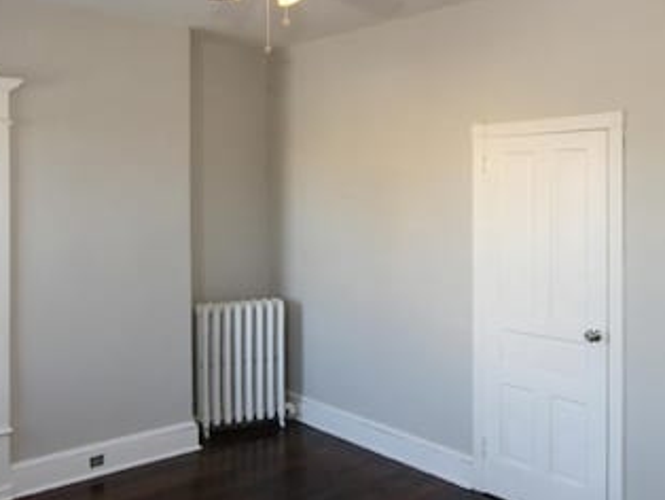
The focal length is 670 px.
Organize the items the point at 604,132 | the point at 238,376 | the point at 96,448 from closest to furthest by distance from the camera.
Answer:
the point at 604,132 < the point at 96,448 < the point at 238,376

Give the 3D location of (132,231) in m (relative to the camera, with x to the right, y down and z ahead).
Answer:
(-1.29, -0.11, 4.21)

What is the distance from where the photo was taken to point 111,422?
411 centimetres

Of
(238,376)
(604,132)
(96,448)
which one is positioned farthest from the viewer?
(238,376)

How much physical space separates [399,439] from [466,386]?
0.67 m

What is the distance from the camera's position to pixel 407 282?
436 centimetres

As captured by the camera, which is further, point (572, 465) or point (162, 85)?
point (162, 85)

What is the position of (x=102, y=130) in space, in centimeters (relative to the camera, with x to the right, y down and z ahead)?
(-143, -74, 405)

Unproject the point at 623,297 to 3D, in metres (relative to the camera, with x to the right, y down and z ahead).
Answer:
(1.38, 0.23, 3.35)

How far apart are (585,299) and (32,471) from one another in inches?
125

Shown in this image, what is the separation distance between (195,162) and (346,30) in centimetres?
139

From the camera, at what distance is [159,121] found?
433 centimetres

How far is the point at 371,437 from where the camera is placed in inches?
180

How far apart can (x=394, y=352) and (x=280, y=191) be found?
1602 mm

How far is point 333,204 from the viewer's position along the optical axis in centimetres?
484

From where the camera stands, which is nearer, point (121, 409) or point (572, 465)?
point (572, 465)

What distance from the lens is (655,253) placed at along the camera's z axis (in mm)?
3241

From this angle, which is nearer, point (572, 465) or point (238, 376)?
point (572, 465)

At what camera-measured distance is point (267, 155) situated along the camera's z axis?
529 centimetres

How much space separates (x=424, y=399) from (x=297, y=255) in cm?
151

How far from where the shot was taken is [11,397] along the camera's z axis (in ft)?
12.0

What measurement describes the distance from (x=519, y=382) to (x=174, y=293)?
224 centimetres

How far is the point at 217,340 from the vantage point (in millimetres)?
4694
